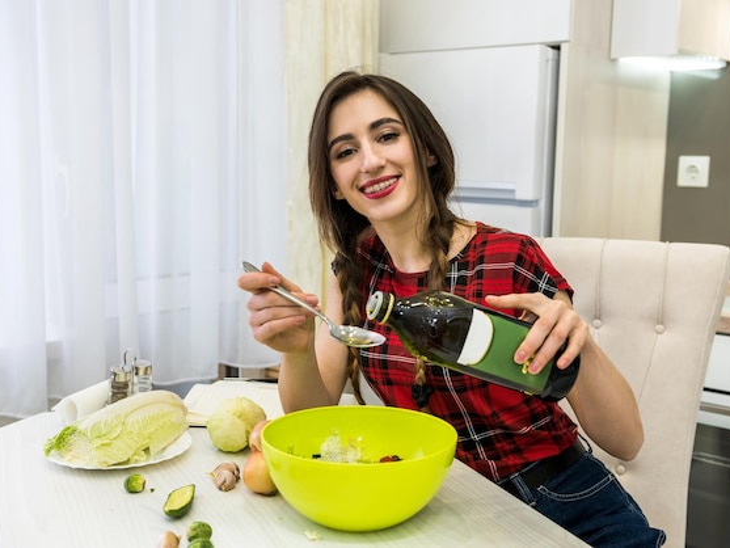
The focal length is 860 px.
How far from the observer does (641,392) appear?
1.56m

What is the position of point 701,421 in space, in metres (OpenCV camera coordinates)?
(0.92, 0.40, 2.35)

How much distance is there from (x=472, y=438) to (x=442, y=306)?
0.47m

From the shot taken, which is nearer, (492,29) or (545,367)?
(545,367)

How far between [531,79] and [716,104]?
32.9 inches

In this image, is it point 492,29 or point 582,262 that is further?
point 492,29

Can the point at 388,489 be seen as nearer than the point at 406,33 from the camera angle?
Yes

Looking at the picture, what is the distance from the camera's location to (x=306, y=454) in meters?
1.16

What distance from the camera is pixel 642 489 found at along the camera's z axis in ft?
5.11

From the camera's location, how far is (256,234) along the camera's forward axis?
2481mm

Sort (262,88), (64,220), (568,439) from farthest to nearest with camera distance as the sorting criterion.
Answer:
1. (262,88)
2. (64,220)
3. (568,439)

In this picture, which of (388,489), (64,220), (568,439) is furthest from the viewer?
(64,220)

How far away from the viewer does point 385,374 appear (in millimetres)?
1503

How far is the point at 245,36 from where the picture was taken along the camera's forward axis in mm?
2411

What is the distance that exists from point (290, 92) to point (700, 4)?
127cm

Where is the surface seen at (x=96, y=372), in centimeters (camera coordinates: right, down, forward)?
(-64, 24, 208)

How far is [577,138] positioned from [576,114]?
74 millimetres

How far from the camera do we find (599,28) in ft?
8.51

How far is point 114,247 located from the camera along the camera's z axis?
7.08 ft

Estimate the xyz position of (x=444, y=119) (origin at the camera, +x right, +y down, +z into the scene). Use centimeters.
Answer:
(25, -48, 269)

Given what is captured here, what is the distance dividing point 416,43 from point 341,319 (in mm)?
1449

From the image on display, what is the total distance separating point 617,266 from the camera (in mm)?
1609

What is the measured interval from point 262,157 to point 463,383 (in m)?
1.25
